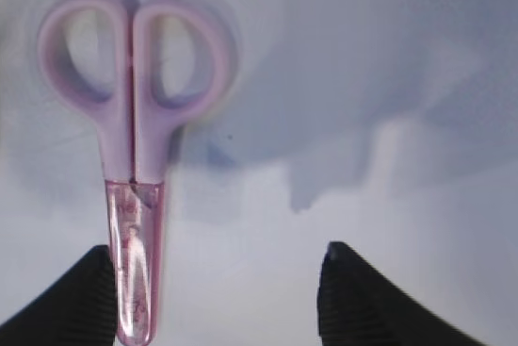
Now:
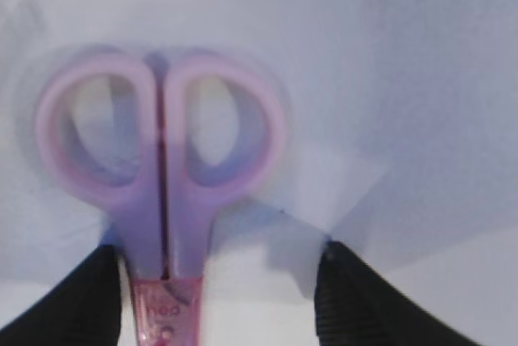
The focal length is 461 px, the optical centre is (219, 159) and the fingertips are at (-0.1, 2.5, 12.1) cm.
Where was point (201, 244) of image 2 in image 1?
[161, 156]
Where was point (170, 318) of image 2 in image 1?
[136, 216]
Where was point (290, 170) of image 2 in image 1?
[235, 101]
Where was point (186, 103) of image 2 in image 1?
[151, 37]
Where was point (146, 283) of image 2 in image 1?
[117, 184]
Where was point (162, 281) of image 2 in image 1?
[130, 184]
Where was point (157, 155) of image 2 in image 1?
[128, 78]
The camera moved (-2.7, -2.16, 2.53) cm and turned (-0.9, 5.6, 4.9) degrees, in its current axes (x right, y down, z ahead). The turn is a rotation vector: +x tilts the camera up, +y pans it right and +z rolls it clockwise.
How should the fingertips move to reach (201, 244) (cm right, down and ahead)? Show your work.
Same point in image 1: (161, 156)
Lens distortion: small
Without the rotation = (161, 156) rotated by (0.9, -5.6, -4.9) degrees = (114, 156)
Disparity in y = 156 - 244 = -88 px
Pixels from centre = 156 - 159 = -3 px
Depth = (focal length * move down - pixels from centre * move ahead) / disparity = (461 * (-2.16) - (-3) * 2.53) / (-88) = (-995.76 - (-7.59)) / (-88) = -988.17 / (-88) = 11.2 cm
Right of the camera = (x - centre x) * depth / focal length = (201 - 219) * 11.2 / 461 = -0.4 cm
Down from the camera = (y - centre y) * depth / focal length = (244 - 159) * 11.2 / 461 = 2.1 cm
Offset = (right, down, depth) - fingertips = (-0.4, 2.1, 11.2) - (-0.1, 2.5, 12.1) = (-0.3, -0.4, -0.9) cm
Between the fingers? yes
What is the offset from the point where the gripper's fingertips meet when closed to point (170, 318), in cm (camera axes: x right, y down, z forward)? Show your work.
Same point in image 1: (136, 216)
Lens distortion: small
Without the rotation = (136, 216) rotated by (0.9, -5.6, -4.9) degrees = (94, 219)
Disparity in y = 219 - 318 = -99 px
Pixels from centre = 219 - 159 = 60 px
Depth = (focal length * move down - pixels from centre * move ahead) / disparity = (461 * (-2.16) - 60 * 2.53) / (-99) = (-995.76 - 151.8) / (-99) = -1147.56 / (-99) = 11.6 cm
Right of the camera = (x - centre x) * depth / focal length = (170 - 219) * 11.6 / 461 = -1.2 cm
Down from the camera = (y - centre y) * depth / focal length = (318 - 159) * 11.6 / 461 = 4.0 cm
Offset = (right, down, depth) - fingertips = (-1.2, 4.0, 11.6) - (-0.1, 2.5, 12.1) = (-1.1, 1.5, -0.5) cm
Between the fingers? maybe
